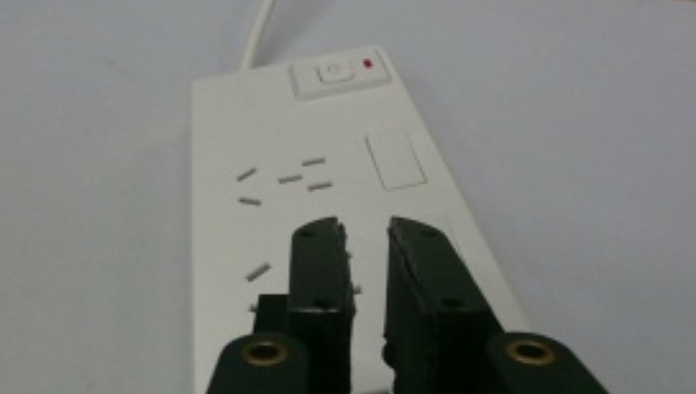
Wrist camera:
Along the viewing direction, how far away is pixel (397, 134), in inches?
7.7 in
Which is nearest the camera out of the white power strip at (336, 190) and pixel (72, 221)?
The white power strip at (336, 190)
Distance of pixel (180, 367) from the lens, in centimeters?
16.3 cm
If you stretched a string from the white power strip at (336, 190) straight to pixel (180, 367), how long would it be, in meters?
0.073 m
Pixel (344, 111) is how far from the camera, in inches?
8.2 in
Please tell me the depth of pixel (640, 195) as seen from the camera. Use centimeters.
20.0 cm
